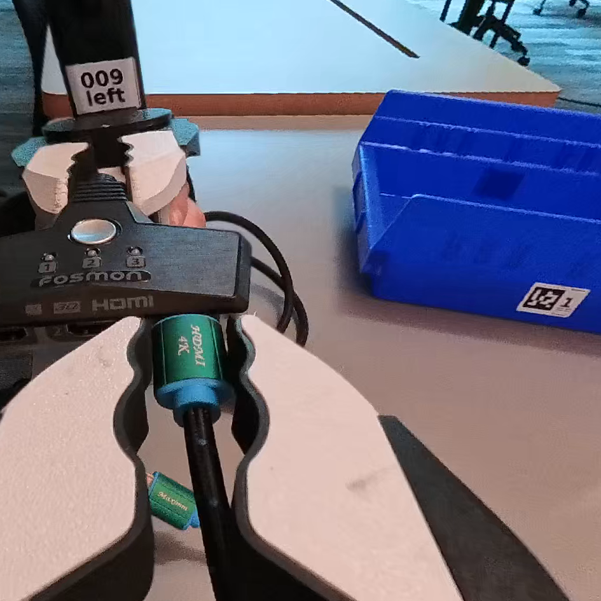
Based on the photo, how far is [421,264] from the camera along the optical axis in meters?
0.43

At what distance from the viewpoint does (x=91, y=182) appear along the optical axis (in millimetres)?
192

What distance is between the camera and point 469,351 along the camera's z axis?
435 mm

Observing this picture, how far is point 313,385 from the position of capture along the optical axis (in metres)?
0.10

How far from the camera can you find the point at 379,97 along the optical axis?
794mm

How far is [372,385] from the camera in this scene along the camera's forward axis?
0.39 m

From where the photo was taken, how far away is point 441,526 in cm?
7.6

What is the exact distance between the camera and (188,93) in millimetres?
699
